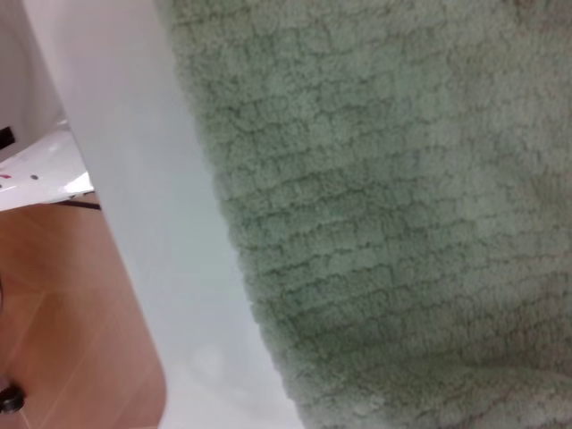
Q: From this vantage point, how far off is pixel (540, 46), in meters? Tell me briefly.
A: Pixel (540, 46) appears at a camera distance of 0.157 m.
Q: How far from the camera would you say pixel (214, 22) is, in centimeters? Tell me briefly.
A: Pixel (214, 22) appears at a camera distance of 15.7 cm.
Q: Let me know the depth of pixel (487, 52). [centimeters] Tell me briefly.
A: Measured from the camera, pixel (487, 52) is 15.8 cm away.
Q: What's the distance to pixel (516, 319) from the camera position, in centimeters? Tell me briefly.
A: Seen from the camera, pixel (516, 319) lies at a depth of 18.4 cm.
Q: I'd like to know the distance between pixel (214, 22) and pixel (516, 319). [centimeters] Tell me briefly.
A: A straight line from pixel (214, 22) to pixel (516, 319) would be 13.6 cm long.
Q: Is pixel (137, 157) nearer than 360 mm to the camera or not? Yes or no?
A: yes
